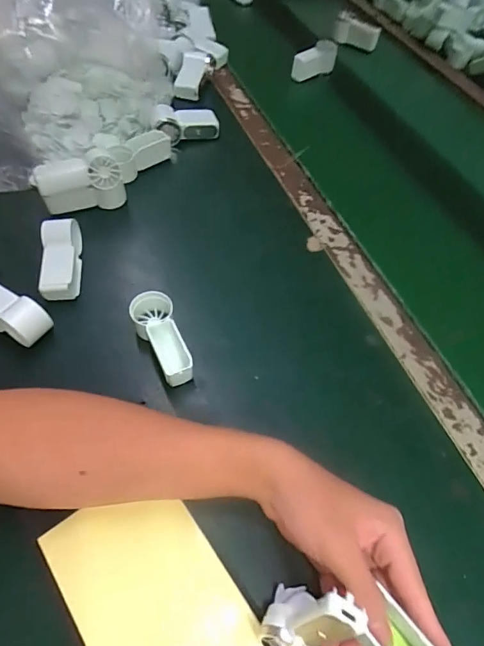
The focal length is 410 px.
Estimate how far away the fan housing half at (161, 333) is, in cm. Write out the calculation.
Endpoints: (144, 291), (180, 385)
Real size ≈ 9.8 cm
Size in pixels = √((180 - 144)² + (385 - 291)²) = 101 px
Distance = focal length · real size / size in pixels = 410 · 9.8 / 101 = 39.8 cm
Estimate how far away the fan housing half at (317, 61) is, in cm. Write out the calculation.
Endpoints: (291, 66), (337, 52)
Real size ≈ 9.0 cm
Size in pixels = √((337 - 291)² + (66 - 52)²) = 48 px
Distance = focal length · real size / size in pixels = 410 · 9.0 / 48 = 76.9 cm
